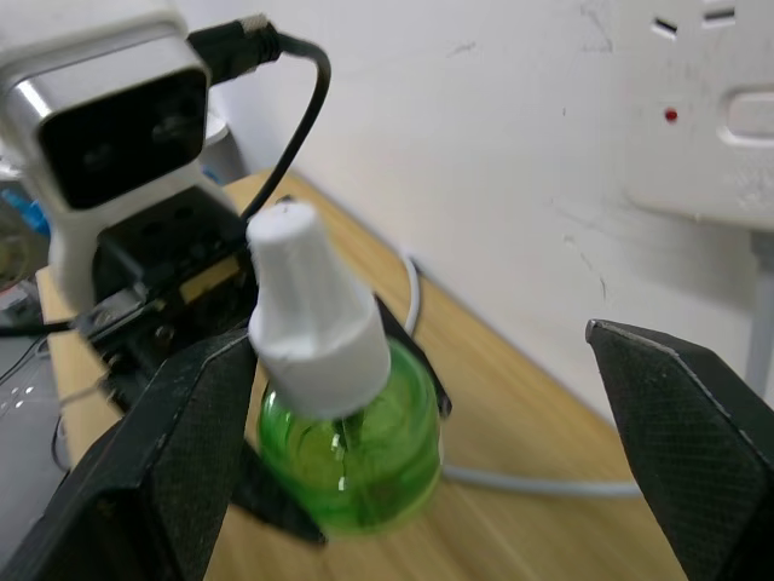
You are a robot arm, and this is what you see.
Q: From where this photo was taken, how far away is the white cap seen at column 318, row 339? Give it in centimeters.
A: Approximately 8.9 cm
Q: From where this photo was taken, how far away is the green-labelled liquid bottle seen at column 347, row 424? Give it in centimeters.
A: Approximately 10.5 cm
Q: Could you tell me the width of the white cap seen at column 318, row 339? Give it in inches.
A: Approximately 1.0 in
